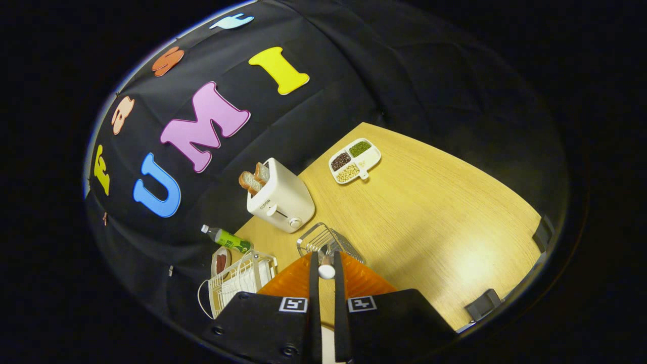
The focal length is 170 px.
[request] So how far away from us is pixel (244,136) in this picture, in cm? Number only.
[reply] 57.4
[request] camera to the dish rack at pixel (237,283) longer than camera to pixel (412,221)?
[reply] yes
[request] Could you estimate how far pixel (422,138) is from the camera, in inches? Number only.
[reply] 28.6
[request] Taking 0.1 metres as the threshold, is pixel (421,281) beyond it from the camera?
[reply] yes
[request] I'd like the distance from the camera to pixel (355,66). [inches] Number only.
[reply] 22.6
